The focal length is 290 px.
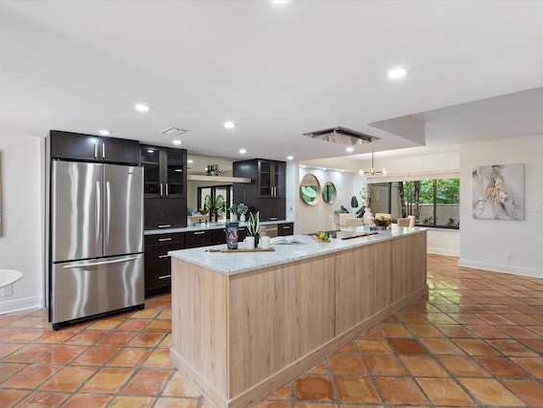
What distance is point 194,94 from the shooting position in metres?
2.30

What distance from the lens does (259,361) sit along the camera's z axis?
2073 millimetres

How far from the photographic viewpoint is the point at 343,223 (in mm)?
8001

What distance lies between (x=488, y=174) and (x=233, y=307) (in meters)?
5.77

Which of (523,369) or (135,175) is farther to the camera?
(135,175)

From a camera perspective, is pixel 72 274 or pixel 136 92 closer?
pixel 136 92

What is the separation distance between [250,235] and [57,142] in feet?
8.34

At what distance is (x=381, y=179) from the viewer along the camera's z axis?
8.37 meters

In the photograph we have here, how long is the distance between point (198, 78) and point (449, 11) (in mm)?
1492

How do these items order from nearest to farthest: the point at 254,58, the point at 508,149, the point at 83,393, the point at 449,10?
the point at 449,10 < the point at 254,58 < the point at 83,393 < the point at 508,149

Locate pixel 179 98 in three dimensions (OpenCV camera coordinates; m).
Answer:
(-0.77, -0.88, 2.40)

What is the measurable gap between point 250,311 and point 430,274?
456 centimetres

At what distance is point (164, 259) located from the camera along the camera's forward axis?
167 inches

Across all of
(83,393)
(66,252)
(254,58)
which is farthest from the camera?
(66,252)

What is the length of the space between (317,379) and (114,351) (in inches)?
74.0

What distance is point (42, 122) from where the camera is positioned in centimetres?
303

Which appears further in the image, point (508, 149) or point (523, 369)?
point (508, 149)

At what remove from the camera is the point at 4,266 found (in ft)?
11.8

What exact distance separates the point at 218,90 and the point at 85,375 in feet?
8.23

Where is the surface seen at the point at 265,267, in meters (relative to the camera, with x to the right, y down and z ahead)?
(-0.04, 0.46, 2.09)

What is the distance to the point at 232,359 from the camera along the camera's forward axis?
75.6 inches

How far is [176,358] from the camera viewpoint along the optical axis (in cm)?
242

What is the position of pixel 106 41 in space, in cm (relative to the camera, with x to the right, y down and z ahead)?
(-88, -86, 152)
